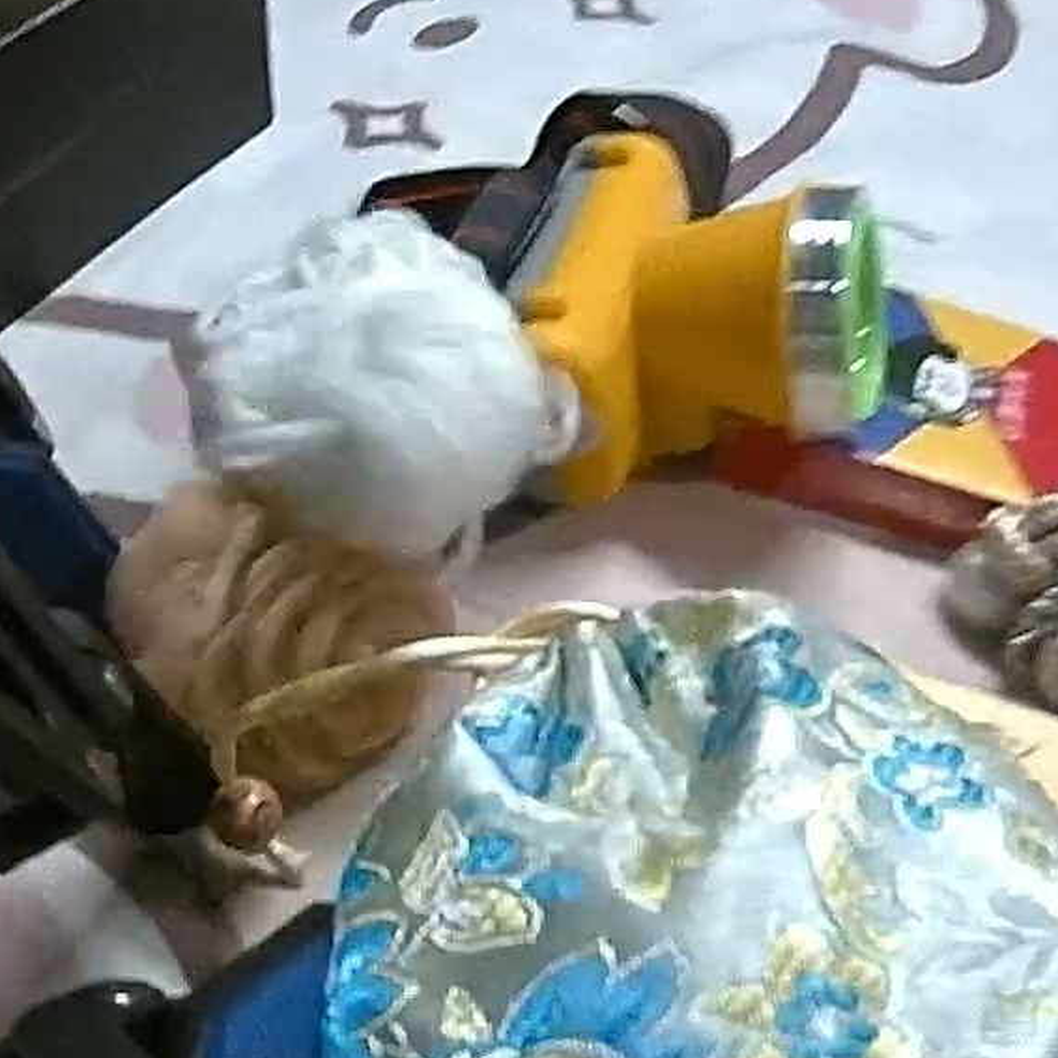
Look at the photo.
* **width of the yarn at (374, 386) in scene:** 5.0 centimetres
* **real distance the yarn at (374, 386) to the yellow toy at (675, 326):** 7.3 centimetres
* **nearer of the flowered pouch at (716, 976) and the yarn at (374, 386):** the flowered pouch
